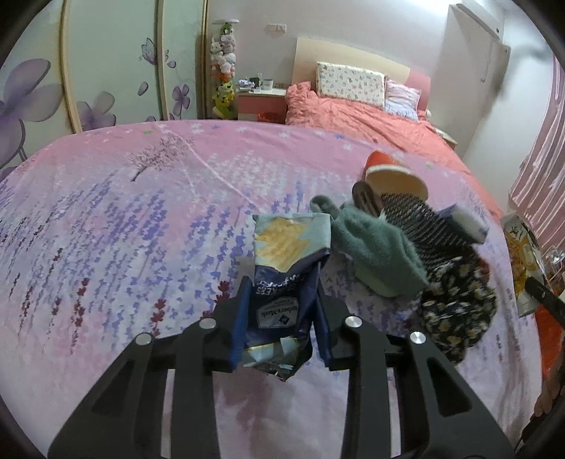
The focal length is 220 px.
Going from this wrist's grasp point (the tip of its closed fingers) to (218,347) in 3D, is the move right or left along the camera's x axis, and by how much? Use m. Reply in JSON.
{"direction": "left", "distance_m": 0.021}

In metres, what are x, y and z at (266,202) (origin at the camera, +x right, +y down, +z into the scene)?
(-0.016, -0.029, 0.223)

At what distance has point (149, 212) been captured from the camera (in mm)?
196

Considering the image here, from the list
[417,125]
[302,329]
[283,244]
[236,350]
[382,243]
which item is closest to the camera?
[236,350]

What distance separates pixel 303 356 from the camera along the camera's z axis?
90 mm

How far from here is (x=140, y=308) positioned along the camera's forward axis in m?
0.13

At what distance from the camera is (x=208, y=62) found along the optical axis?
152.3cm

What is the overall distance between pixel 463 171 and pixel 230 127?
62.57 inches

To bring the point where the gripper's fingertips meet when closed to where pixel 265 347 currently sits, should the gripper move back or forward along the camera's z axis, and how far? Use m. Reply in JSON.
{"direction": "back", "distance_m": 0.040}

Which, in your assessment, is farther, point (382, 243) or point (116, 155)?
point (116, 155)

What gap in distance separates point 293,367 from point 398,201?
20.0 centimetres

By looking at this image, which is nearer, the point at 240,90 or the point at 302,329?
the point at 302,329

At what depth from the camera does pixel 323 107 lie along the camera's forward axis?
4.392 ft

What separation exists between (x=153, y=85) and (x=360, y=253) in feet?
5.07

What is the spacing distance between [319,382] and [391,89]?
2342 mm

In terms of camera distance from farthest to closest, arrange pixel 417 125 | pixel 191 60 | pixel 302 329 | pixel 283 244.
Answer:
pixel 417 125 > pixel 191 60 > pixel 283 244 > pixel 302 329

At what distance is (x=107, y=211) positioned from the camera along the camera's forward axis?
0.620ft

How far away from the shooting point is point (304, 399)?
0.11 metres

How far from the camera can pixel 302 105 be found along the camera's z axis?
130.3 cm

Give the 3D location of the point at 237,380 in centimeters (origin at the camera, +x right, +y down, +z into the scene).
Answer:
(-2.8, 9.4, 11.0)

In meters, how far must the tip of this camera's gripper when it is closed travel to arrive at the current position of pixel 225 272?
0.05

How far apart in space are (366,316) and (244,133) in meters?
0.32

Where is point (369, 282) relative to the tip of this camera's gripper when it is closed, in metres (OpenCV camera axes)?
(0.071, 0.008, 0.031)

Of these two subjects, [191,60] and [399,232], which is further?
[191,60]

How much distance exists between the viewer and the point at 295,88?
1.55m

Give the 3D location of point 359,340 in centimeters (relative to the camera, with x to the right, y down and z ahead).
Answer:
(2.7, 3.8, 6.5)

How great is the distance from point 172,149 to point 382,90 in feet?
6.83
